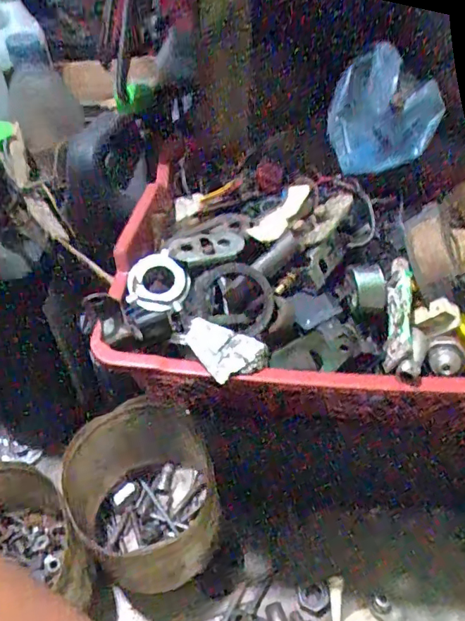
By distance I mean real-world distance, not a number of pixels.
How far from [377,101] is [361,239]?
0.105m

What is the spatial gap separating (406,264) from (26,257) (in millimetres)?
351

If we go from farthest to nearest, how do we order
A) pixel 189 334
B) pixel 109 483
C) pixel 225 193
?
1. pixel 109 483
2. pixel 225 193
3. pixel 189 334

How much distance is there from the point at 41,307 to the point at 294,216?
12.20 inches

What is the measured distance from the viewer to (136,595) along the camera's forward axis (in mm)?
474

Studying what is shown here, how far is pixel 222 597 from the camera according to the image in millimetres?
473

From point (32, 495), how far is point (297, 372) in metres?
0.336

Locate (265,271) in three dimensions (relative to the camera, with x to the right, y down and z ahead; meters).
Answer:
(0.022, -0.026, 0.328)

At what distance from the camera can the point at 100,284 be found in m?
0.495

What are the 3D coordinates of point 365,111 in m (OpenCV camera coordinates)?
(0.097, -0.145, 0.355)

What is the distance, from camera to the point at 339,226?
32.7 centimetres

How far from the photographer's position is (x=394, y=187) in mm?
355

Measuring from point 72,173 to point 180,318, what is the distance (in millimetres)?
200

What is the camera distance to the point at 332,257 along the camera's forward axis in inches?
12.92

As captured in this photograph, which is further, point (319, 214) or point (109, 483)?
point (109, 483)

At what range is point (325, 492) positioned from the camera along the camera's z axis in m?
0.504

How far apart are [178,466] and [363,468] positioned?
20.5 cm

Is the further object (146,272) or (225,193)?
(225,193)

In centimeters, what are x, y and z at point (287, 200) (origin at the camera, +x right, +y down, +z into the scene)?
(3.9, -7.8, 34.4)

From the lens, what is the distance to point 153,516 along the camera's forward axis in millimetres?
512

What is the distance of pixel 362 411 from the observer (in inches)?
20.32

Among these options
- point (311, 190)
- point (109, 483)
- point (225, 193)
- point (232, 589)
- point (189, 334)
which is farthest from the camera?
point (109, 483)
